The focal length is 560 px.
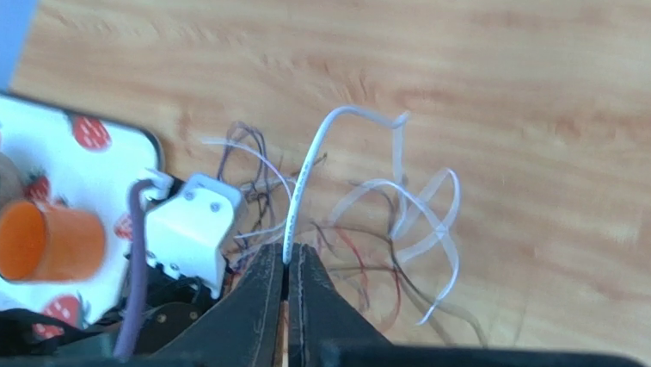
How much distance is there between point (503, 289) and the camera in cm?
44.4

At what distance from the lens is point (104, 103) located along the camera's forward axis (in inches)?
25.79

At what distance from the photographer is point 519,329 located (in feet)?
1.43

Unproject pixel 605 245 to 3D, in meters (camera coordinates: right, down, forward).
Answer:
(0.206, 0.046, 0.422)

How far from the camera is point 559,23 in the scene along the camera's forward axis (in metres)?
0.46

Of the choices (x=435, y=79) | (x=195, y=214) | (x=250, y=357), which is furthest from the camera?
(x=435, y=79)

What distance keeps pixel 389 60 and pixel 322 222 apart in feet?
0.53

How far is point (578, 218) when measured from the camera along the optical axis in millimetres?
433

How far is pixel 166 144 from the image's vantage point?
0.61 m

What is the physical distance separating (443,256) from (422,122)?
117 mm

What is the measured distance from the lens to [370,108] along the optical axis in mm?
516

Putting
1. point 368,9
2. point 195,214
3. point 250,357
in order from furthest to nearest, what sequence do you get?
point 368,9 > point 195,214 > point 250,357

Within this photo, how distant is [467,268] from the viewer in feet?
1.50

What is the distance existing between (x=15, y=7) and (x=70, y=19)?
0.436 ft

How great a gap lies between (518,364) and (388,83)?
0.49 meters

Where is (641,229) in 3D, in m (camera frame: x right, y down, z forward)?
(0.227, 0.033, 0.415)

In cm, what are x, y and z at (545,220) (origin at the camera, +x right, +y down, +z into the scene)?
(16.9, 2.9, 44.1)

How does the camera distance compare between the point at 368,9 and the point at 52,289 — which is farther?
the point at 52,289

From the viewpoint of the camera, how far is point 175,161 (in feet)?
1.96

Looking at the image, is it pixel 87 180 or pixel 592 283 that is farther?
pixel 87 180

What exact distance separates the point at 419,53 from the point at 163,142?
0.29m

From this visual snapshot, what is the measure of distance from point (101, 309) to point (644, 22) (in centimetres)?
58.0

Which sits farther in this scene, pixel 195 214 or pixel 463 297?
pixel 463 297
